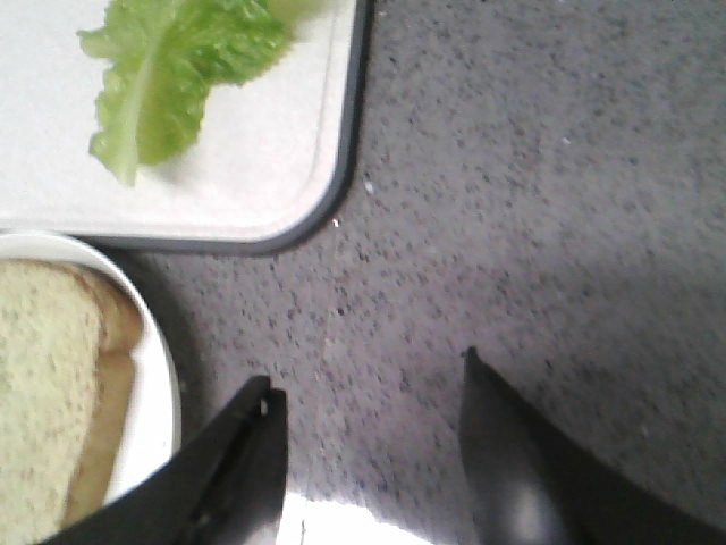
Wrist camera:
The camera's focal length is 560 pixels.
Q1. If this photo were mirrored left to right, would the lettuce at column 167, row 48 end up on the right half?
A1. yes

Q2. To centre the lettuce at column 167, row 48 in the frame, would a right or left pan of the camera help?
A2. left

